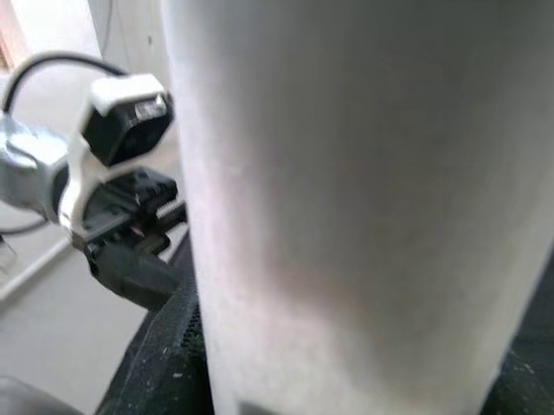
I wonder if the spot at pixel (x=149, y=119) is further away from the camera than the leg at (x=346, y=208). yep
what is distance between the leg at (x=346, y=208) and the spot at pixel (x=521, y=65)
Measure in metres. Somewhere around 0.026 metres.
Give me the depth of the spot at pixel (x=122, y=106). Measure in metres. Depth: 0.170 metres.
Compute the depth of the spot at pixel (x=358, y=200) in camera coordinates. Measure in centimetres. 4.6 centimetres from the camera.
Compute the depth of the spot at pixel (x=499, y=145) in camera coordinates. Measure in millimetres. Close to 43 millimetres.
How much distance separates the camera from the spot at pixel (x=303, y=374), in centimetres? About 6.0 centimetres.
